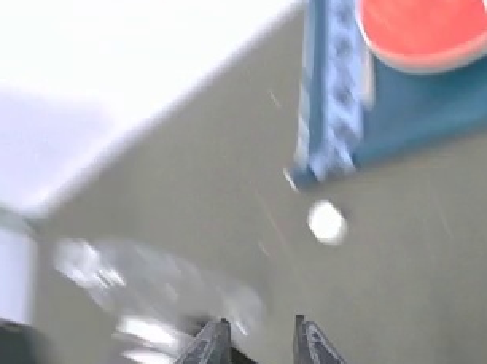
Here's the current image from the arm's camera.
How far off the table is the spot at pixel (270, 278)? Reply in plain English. Its height is 0.000 meters.
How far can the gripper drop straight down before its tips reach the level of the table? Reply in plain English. I'd estimate 0.330 meters.
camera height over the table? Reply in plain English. It's 0.433 meters up.
